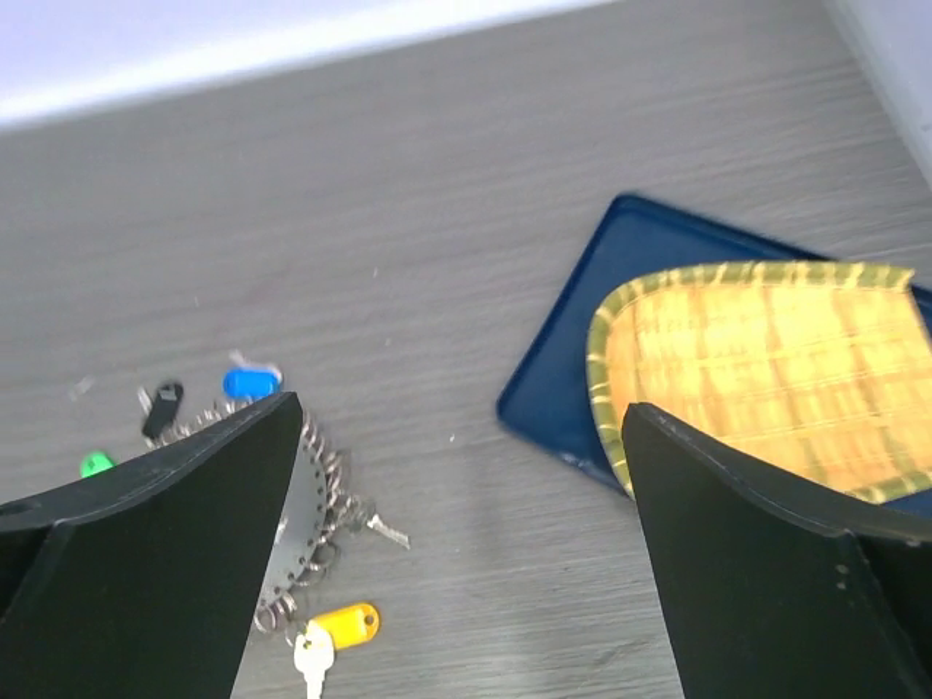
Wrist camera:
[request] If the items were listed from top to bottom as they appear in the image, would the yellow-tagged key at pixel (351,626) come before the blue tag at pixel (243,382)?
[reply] No.
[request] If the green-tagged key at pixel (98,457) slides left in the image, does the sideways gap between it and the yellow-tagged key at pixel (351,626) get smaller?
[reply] No.
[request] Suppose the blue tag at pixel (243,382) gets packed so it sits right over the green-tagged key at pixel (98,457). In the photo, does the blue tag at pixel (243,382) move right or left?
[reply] Left.
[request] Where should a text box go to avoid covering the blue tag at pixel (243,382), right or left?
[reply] Right.
